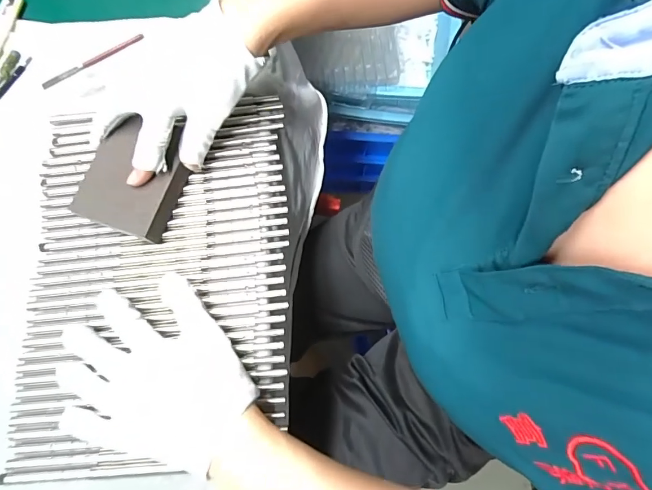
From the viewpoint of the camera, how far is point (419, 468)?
0.46m

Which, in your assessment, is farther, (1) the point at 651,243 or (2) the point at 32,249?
(2) the point at 32,249

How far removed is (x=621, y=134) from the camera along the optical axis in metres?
0.14

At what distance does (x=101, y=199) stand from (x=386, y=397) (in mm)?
360

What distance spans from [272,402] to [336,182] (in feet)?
2.68

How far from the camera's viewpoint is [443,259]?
220 mm

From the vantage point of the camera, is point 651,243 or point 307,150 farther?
point 307,150

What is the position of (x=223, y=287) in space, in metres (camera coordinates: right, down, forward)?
(-0.084, 0.035, 0.333)

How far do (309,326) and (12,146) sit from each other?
0.35 metres

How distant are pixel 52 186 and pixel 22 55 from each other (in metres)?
0.14

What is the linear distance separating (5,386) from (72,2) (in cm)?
38.0

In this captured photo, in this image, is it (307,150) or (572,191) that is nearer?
(572,191)

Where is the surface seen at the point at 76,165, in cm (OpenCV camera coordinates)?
(-22.2, -7.1, 36.0)

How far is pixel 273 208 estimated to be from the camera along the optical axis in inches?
13.68

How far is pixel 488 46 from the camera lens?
0.21m

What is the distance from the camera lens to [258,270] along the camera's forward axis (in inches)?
13.23

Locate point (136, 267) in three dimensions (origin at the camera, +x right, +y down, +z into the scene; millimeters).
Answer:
(-158, 19, 337)

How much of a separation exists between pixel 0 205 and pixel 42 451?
209mm

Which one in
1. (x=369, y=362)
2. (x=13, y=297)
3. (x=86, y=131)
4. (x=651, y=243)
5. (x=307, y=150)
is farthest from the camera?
(x=369, y=362)

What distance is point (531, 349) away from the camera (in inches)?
7.29

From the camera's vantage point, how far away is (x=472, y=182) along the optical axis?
8.03 inches

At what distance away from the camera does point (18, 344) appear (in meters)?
0.33

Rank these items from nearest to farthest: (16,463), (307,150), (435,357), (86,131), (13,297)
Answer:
1. (435,357)
2. (16,463)
3. (13,297)
4. (86,131)
5. (307,150)
